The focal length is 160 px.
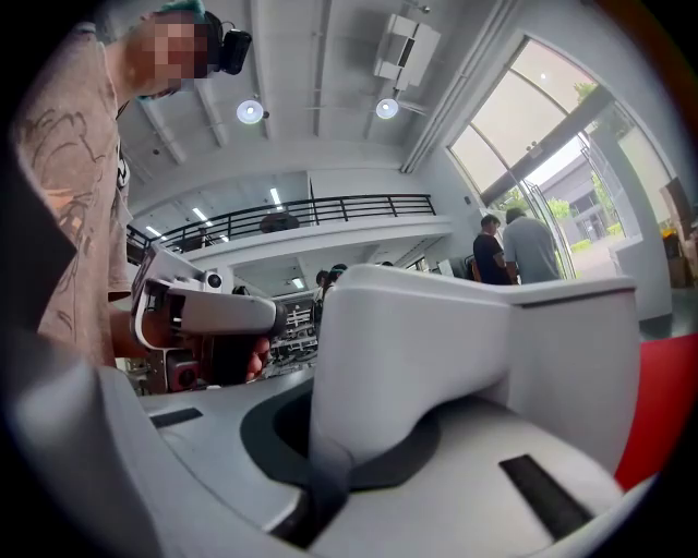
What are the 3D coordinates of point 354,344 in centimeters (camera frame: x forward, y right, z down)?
(7.8, 0.3, 3.2)

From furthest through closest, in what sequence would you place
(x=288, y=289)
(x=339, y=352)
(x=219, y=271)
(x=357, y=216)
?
(x=288, y=289) > (x=357, y=216) > (x=219, y=271) > (x=339, y=352)

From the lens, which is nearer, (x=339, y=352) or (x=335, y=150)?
(x=339, y=352)

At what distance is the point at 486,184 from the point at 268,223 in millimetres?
4326

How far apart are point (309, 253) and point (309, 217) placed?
935mm

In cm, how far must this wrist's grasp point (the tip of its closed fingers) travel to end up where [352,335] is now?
3.9

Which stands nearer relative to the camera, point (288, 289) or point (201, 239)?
point (201, 239)

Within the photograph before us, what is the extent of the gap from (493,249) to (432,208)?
2608 mm

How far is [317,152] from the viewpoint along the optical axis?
3330 millimetres

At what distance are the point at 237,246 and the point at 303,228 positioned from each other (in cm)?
117.4

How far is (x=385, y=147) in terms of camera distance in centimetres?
364.2

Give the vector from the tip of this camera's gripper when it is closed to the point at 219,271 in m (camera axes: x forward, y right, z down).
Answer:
(2.155, -2.080, -0.169)

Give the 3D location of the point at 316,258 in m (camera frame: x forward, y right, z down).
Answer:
(3.314, -0.660, -0.414)

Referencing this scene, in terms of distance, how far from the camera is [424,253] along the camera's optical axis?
4.11 metres

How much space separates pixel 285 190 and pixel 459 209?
14.684 ft

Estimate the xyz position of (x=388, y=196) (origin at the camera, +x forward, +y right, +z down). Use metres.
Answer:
(3.284, 0.856, -1.779)

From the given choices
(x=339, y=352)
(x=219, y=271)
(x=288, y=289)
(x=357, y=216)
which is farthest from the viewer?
(x=288, y=289)

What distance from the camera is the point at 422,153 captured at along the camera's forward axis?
3095 millimetres

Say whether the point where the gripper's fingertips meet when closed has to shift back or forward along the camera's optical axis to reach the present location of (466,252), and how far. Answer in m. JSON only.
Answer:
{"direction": "forward", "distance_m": 2.803}

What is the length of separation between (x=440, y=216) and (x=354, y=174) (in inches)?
84.27

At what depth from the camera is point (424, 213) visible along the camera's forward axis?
3.42 meters

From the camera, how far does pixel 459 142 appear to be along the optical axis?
8.414 ft

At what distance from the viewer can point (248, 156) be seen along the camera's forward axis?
3.02 meters

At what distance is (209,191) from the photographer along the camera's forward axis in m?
3.51

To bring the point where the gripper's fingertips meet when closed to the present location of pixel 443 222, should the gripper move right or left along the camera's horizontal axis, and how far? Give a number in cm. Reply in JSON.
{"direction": "right", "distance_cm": 205.9}

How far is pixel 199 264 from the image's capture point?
226.9 cm

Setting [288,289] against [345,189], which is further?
[288,289]
